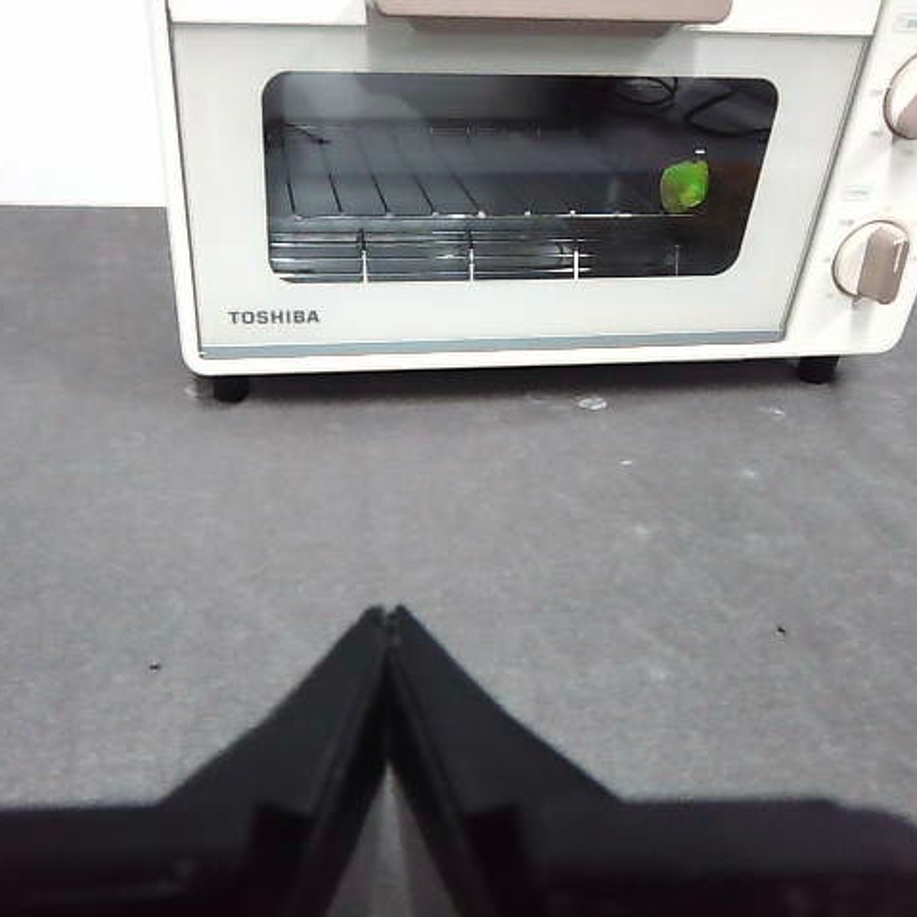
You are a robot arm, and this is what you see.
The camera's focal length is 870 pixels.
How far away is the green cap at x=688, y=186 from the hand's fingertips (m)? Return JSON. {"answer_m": 0.346}
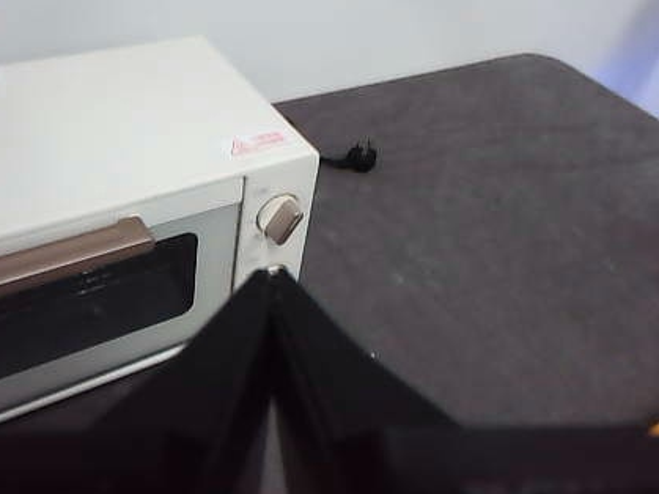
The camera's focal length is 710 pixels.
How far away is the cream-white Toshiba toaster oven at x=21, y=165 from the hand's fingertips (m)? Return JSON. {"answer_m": 0.398}
